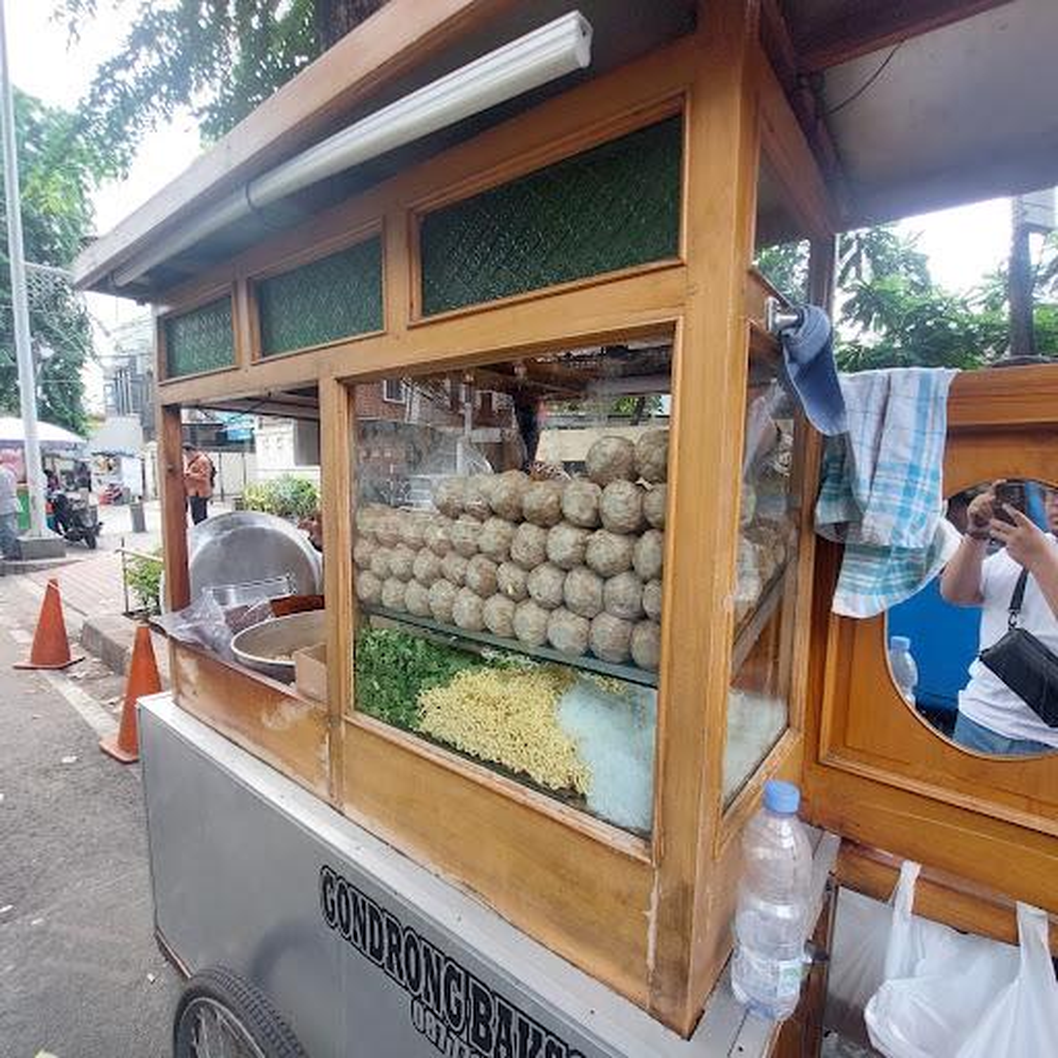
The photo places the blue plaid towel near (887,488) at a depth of 40 inches.
